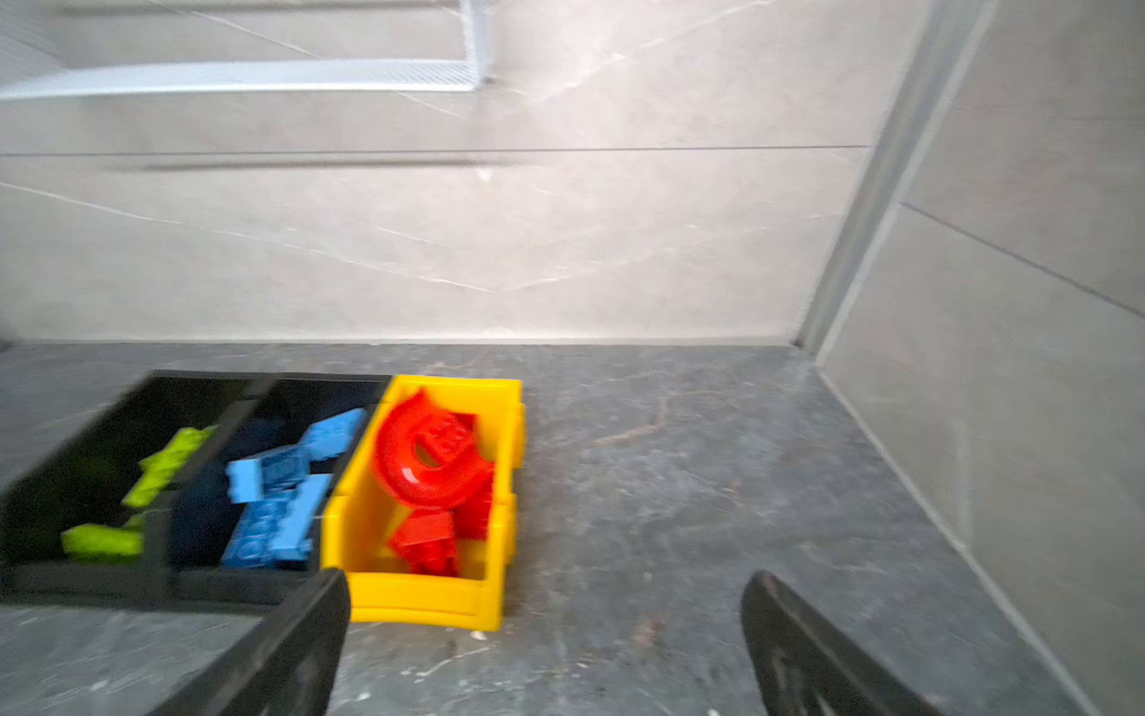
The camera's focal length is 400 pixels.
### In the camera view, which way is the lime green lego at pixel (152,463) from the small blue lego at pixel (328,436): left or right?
left

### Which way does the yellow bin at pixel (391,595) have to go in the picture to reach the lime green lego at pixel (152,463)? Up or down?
up

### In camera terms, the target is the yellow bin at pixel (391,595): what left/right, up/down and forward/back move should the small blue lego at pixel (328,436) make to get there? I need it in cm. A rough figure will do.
10 centimeters to the right; 8 centimeters down; 11 centimeters back

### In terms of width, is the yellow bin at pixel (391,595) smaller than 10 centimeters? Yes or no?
no

